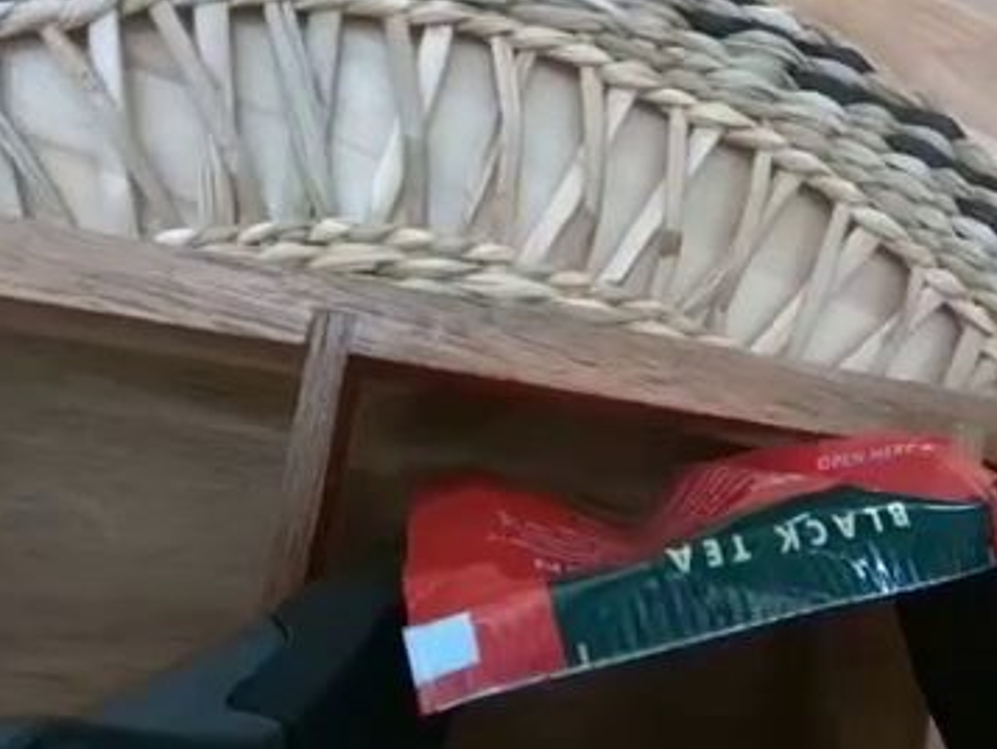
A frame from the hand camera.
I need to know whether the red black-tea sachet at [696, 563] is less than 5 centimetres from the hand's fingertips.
Yes.

